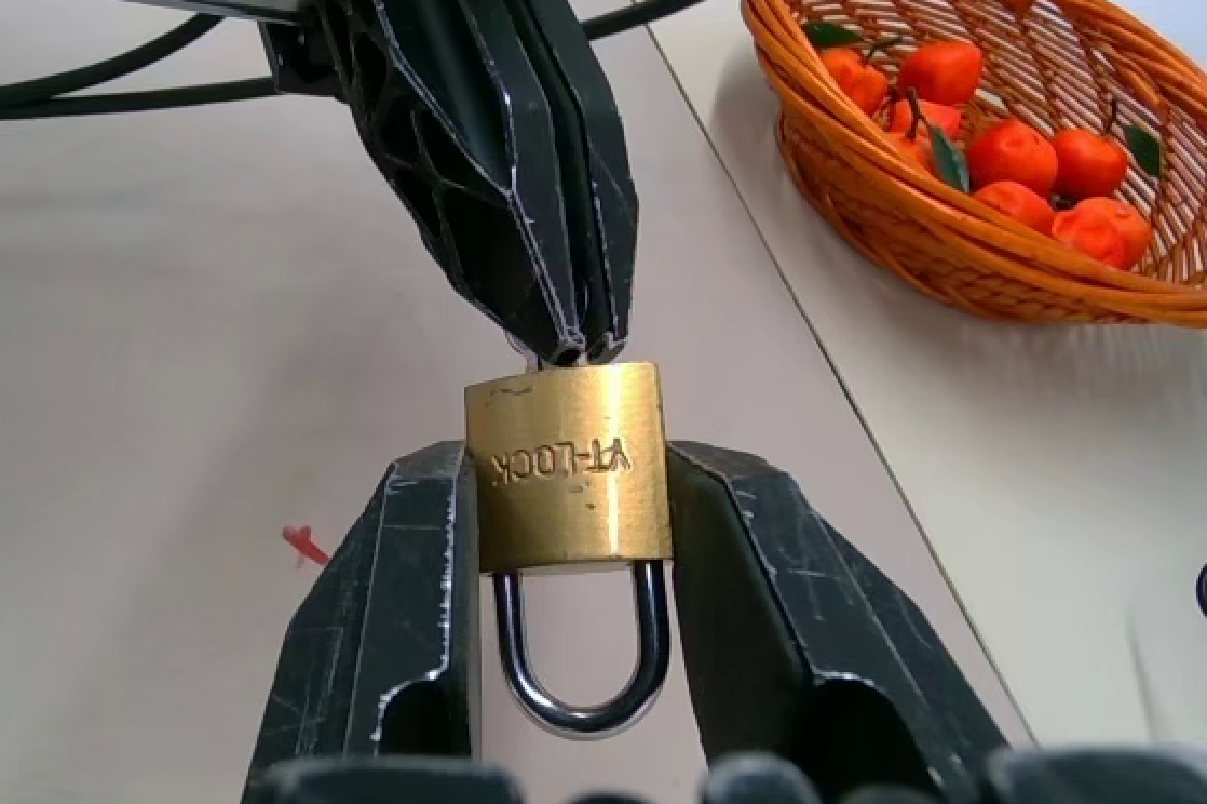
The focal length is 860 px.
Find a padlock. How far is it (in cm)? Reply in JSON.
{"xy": [566, 441], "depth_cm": 10.1}
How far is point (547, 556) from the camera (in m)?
0.10
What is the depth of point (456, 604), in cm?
6.8
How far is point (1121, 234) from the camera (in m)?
0.39
